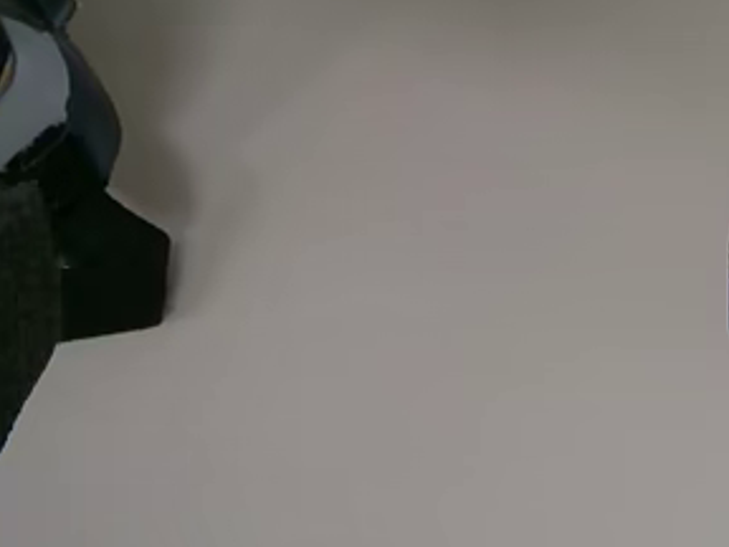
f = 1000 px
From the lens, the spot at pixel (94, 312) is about 13.2 inches away.
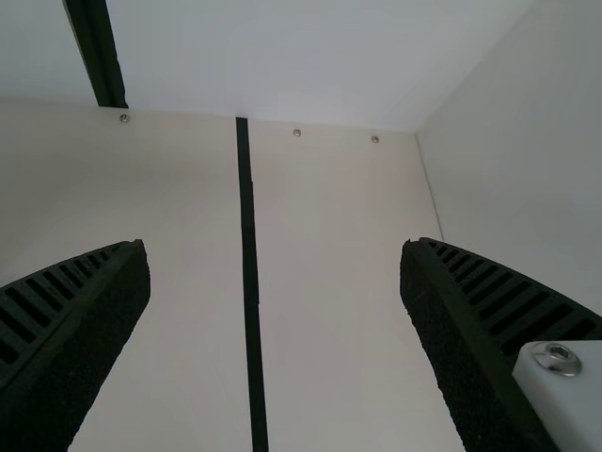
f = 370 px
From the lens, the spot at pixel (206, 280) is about 18.4 inches away.
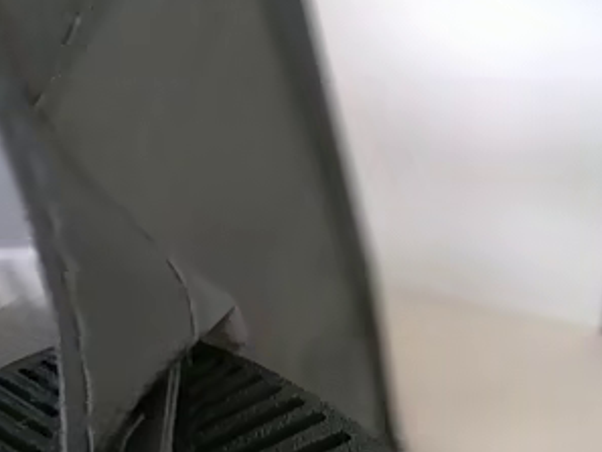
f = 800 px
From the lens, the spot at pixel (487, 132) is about 15.3 inches away.
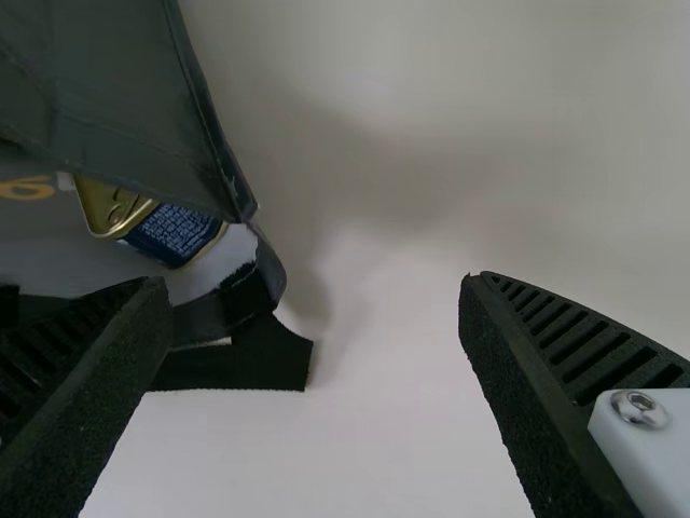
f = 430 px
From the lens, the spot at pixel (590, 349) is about 3.1 inches away.
